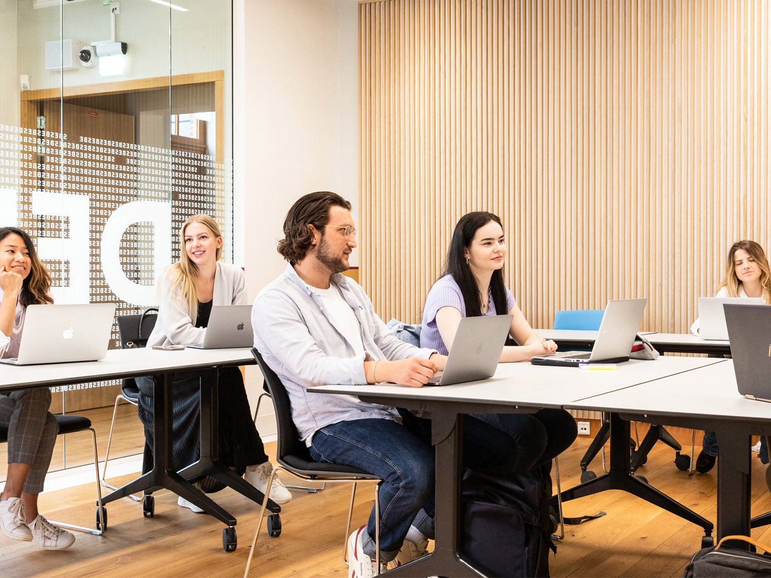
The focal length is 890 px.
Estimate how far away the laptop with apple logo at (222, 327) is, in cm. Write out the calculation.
Edges: (204, 329), (252, 329)
Actual size ~ 21.6 cm
Apparent size = 252 - 204 = 48 px
Distance = focal length * actual size / apparent size = 890 * 21.6 / 48 = 400.5 cm
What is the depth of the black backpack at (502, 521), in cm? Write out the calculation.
Edges: (510, 473), (510, 577)
Actual size ~ 30.1 cm
Apparent size = 577 - 473 = 104 px
Distance = focal length * actual size / apparent size = 890 * 30.1 / 104 = 257.6 cm
